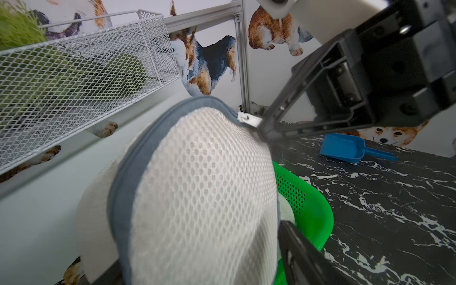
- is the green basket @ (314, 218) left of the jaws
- no
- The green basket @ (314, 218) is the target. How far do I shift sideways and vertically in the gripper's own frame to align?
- right by 0.195 m / down by 0.206 m
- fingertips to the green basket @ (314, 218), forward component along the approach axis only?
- about 0.170 m
